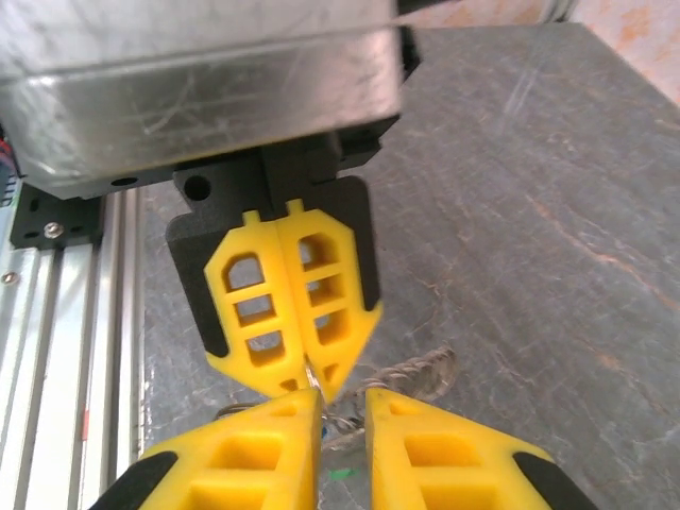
Query: Distance of the spot at (x=570, y=227) from the lens? Tell me briefly.
Result: Somewhere near 42.4 centimeters.
Query: closer to camera: the spot at (x=510, y=134) or the spot at (x=311, y=449)? Tell me briefly.
Result: The spot at (x=311, y=449), by the look of it.
Query: What's the z-distance of the spot at (x=475, y=19) from the camera? Tell me briefly.
Result: Its depth is about 73.0 centimeters.
Query: What distance is there between the spot at (x=306, y=308) and the spot at (x=570, y=227)? Tell me briefly.
Result: approx 39.5 centimeters
Query: What's the distance between the spot at (x=543, y=126) and the spot at (x=510, y=134)? Tell me briefly.
Result: roughly 5.4 centimeters
